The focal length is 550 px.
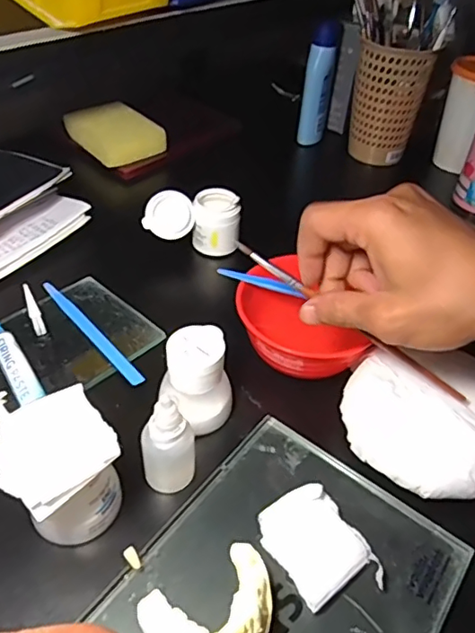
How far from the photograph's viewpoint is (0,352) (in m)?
0.404

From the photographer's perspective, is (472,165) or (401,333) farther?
(472,165)

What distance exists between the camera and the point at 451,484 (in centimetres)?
33.2

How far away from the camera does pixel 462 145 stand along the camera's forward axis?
0.647 meters

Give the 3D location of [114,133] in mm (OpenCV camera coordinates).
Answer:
(-141, -212, 638)

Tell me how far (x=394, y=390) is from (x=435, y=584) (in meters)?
0.116

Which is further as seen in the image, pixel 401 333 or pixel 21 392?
pixel 21 392

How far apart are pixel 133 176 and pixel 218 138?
165mm

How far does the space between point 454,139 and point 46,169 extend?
0.471 metres

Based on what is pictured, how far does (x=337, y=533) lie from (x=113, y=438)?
0.137 meters

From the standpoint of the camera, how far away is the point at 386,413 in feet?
1.193

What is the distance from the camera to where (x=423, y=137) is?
2.358ft

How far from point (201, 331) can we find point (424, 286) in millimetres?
151

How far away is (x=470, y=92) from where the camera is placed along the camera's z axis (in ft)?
1.976

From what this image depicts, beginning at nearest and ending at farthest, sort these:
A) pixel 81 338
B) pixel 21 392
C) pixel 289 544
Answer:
pixel 289 544
pixel 21 392
pixel 81 338

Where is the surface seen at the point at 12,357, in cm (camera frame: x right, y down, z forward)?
(-15.7, 2.8, 39.9)

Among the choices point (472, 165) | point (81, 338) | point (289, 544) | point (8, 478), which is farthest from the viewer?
point (472, 165)

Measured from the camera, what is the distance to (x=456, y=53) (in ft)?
2.182

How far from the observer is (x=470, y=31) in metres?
1.014

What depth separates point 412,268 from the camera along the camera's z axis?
0.279 meters

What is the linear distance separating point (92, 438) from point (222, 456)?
0.336 ft

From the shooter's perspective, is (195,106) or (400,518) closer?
(400,518)

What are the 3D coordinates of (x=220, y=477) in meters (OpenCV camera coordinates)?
(-0.010, 0.101, 0.355)
